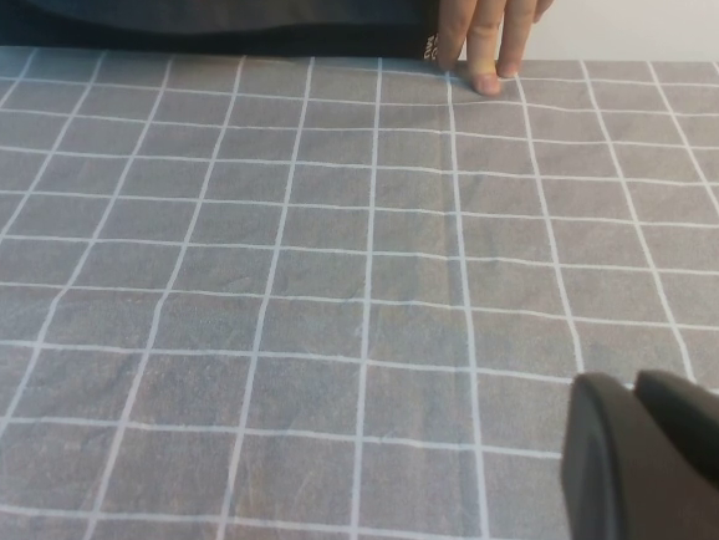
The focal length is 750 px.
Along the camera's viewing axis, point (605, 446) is 95 millimetres out.
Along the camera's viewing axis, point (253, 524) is 328 millimetres out.
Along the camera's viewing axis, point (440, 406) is 388 millimetres out.
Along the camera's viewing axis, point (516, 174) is 579 millimetres out.
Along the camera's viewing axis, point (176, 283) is 458 millimetres out.
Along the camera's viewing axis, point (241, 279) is 464 millimetres out.
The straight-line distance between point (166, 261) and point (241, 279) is 52 millimetres.
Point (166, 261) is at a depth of 475 millimetres.
